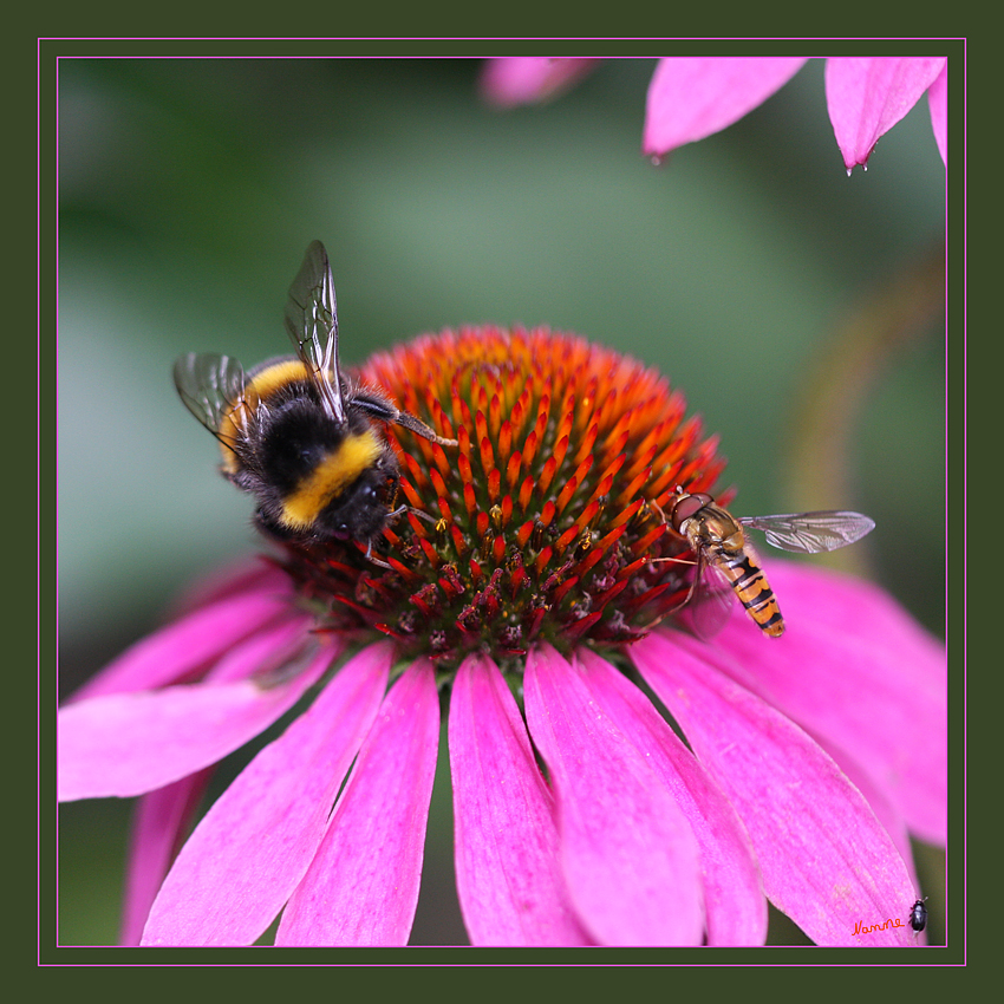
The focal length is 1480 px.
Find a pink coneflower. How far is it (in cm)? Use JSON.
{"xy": [527, 697], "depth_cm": 10.6}
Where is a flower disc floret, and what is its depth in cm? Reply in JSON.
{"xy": [517, 501], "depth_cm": 11.3}
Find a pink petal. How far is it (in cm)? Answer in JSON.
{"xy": [784, 802], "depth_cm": 10.5}
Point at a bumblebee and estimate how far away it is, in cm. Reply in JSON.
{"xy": [304, 425], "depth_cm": 10.9}
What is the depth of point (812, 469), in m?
0.151
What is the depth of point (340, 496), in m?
0.108
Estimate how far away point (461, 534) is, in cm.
11.1
